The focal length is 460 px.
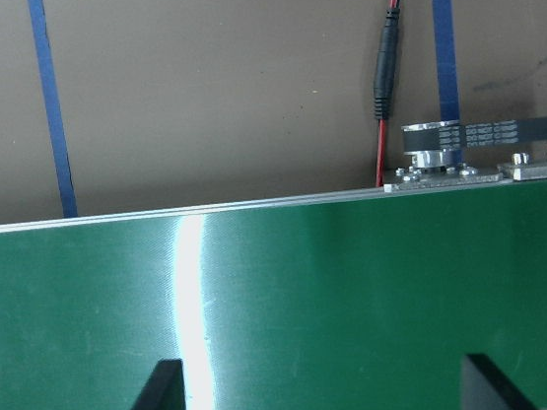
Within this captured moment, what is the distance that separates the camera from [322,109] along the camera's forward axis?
0.26m

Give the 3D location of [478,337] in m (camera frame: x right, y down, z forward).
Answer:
(0.091, 0.059, 0.201)

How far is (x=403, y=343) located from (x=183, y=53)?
0.20 m

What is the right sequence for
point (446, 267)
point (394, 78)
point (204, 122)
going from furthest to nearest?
point (204, 122), point (394, 78), point (446, 267)

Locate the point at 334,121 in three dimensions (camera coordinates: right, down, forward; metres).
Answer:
(0.035, -0.048, 0.262)

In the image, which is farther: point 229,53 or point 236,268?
point 229,53

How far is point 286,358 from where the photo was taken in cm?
22.0

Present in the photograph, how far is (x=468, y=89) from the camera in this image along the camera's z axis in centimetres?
24.5

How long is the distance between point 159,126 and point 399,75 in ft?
0.48

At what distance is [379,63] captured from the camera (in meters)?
0.24

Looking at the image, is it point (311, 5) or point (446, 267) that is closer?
point (446, 267)

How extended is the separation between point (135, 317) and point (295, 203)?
10.1 cm

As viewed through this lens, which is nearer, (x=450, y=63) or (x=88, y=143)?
(x=450, y=63)

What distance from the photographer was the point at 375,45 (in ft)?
0.83

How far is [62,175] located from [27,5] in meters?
0.11

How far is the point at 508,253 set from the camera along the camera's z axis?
19.2 cm

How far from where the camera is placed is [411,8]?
0.24m

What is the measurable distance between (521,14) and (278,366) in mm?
221

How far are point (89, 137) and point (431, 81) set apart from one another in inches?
8.35

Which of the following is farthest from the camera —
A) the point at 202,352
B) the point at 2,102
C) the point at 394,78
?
the point at 2,102

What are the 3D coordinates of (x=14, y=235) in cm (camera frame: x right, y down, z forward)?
(-13.3, 1.5, 23.8)

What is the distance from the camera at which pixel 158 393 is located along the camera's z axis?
12.3 cm

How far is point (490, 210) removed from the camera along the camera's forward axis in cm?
19.0
